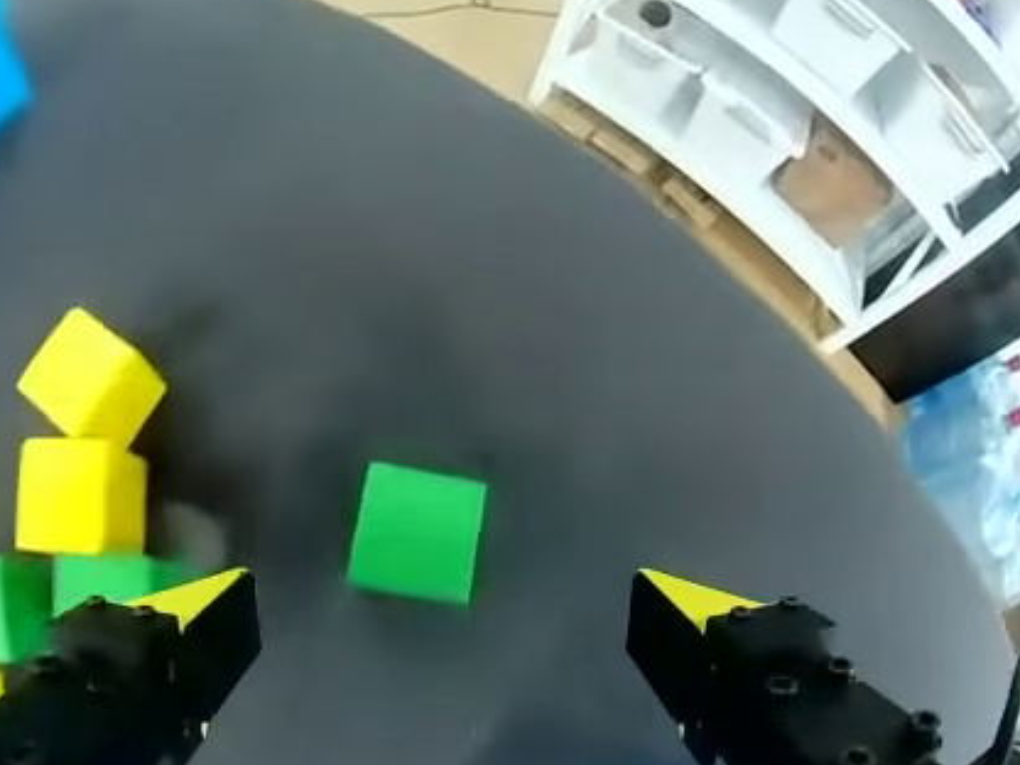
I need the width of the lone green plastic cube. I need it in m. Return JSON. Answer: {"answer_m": 0.028}
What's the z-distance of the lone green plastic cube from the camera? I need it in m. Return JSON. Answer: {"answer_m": 0.116}
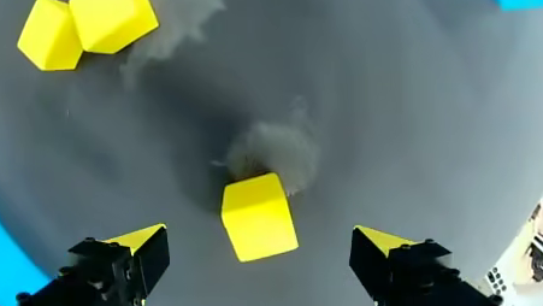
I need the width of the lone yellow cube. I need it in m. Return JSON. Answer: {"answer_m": 0.030}
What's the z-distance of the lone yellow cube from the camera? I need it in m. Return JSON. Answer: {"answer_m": 0.107}
